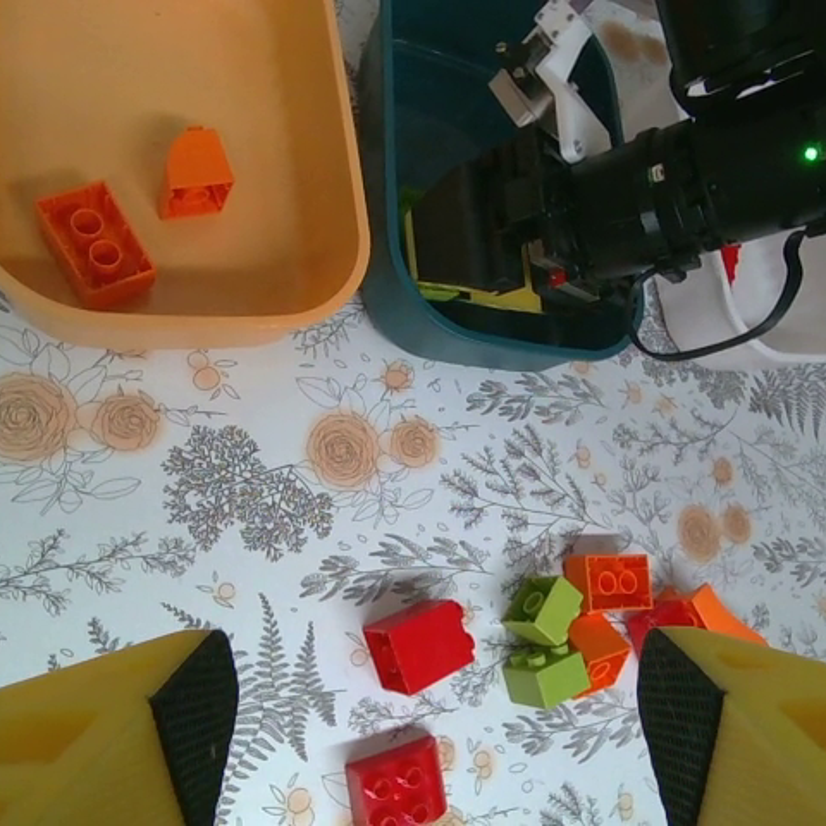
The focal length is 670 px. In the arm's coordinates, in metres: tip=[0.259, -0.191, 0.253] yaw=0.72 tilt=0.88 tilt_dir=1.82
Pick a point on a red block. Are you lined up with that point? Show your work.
Red block: at (420, 644)
Where the gripper would land if it went straight down: (173, 638)
Offset right in the image ≈ 0.106 m
Offset up in the image ≈ -0.004 m
Image right, in the arm's axes = (cos(yaw), sin(yaw)) = (cos(0.72), sin(0.72)) = (0.752, 0.659)
Image up, in the arm's axes = (-sin(yaw), cos(yaw)) = (-0.659, 0.752)
Move = offset right × image right + offset up × image up = 0.106 × (0.752, 0.659) + (-0.004) × (-0.659, 0.752) = (0.082, 0.067) m
New position = tip + move = (0.259, -0.191) + (0.082, 0.067) = (0.341, -0.124) m
Length of the move = √(0.082² + 0.067²) = 0.106 m
Lined up (within 0.02 m)? 0.106 ≥ 0.02, so no
